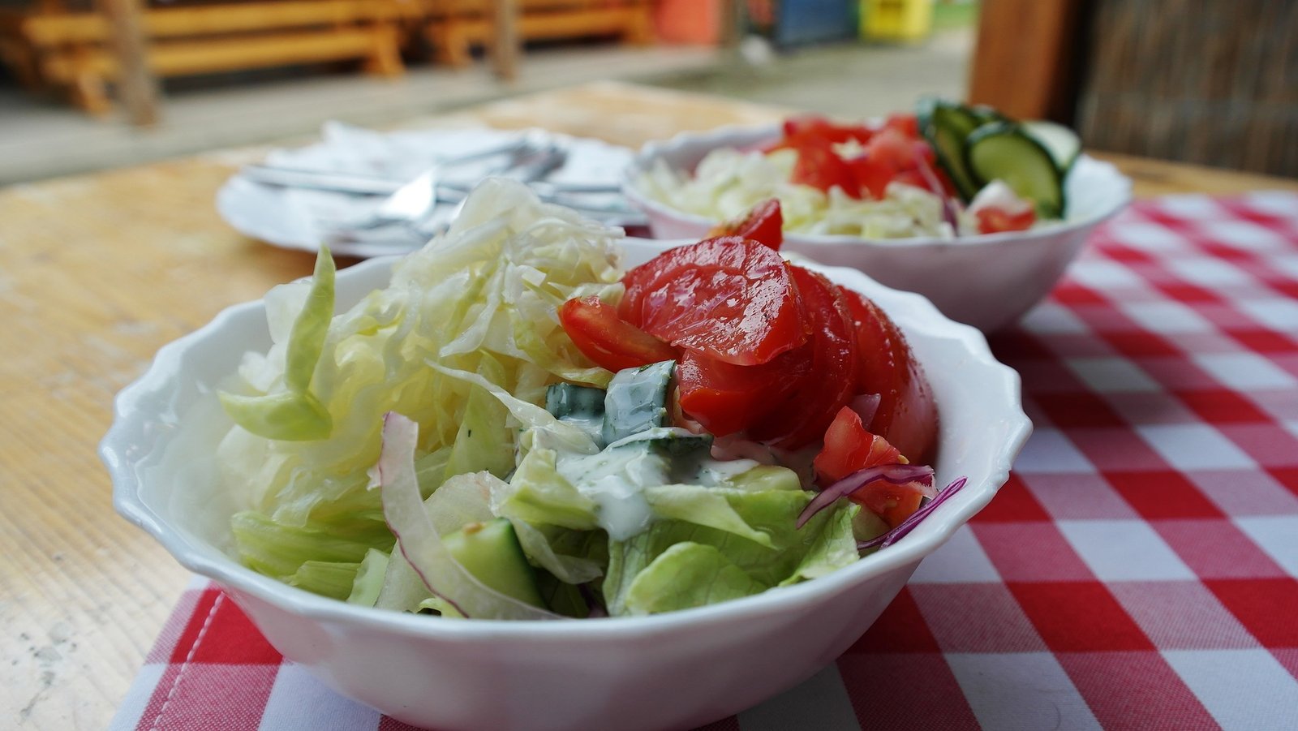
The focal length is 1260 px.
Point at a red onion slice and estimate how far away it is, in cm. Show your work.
Position in the image: (427, 534)
Edges: (383, 417), (487, 617)
Span in pixels = sqrt((487 - 383)^2 + (617 - 417)^2) = 225 px
Actual span ≈ 4.3 cm
Depth = focal length * actual span / span in pixels = 1260 * 4.3 / 225 = 24.1 cm
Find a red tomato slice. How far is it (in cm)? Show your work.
Position in the image: (718, 300)
Edges: (623, 283), (801, 315)
Span in pixels = sqrt((801 - 623)^2 + (315 - 283)^2) = 181 px
Actual span ≈ 4.1 cm
Depth = focal length * actual span / span in pixels = 1260 * 4.1 / 181 = 28.5 cm
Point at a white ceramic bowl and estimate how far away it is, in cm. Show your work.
Position in the image: (919, 263)
Edges: (623, 188), (1071, 259)
Span in pixels = sqrt((1071 - 623)^2 + (259 - 188)^2) = 454 px
Actual span ≈ 14.2 cm
Depth = focal length * actual span / span in pixels = 1260 * 14.2 / 454 = 39.4 cm
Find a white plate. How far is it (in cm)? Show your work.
Position in the image: (396, 165)
Edges: (217, 204), (629, 149)
Span in pixels = sqrt((629 - 217)^2 + (204 - 149)^2) = 416 px
Actual span ≈ 19.5 cm
Depth = focal length * actual span / span in pixels = 1260 * 19.5 / 416 = 59.1 cm
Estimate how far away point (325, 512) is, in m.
0.278
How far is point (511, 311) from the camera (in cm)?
29.4
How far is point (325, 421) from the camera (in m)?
0.279
